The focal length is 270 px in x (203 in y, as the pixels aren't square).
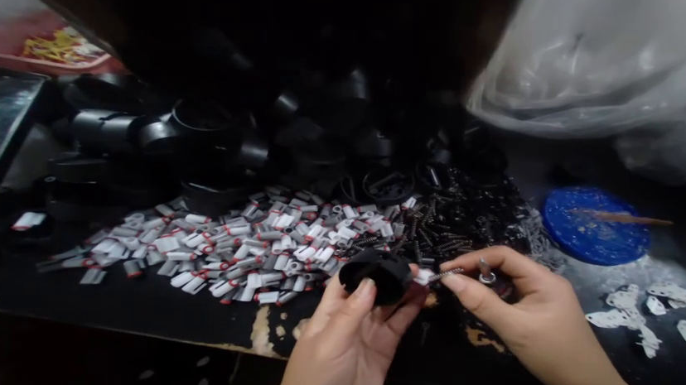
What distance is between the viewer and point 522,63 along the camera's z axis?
261 millimetres

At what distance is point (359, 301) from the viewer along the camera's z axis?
18.1 cm

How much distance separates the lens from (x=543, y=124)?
0.264 metres

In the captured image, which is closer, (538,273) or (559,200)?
(538,273)

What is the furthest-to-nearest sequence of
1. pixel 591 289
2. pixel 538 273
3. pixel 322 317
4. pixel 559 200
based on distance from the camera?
pixel 559 200 > pixel 591 289 > pixel 322 317 > pixel 538 273

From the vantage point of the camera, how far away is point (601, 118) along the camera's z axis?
23.2cm

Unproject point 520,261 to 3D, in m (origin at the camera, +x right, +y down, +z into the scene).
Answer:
(0.115, 0.061, 0.154)

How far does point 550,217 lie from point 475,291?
0.660 ft

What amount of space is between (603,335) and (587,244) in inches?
4.65

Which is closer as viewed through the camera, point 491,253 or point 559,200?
point 491,253

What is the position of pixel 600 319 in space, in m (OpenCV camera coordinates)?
(0.244, 0.164, 0.207)

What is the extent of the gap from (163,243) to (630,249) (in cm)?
47.9

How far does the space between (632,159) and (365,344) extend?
0.460 m

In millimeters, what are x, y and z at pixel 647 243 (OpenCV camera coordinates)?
(355, 81, 244)

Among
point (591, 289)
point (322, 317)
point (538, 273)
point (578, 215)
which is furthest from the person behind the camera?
point (578, 215)

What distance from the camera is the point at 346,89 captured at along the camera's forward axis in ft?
0.916

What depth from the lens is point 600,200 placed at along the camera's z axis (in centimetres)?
27.8

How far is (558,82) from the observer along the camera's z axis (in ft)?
0.846

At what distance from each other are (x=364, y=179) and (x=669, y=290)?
357 mm

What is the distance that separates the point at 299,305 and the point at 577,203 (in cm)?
34.6

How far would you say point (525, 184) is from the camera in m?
0.307

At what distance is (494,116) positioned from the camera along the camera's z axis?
0.295m
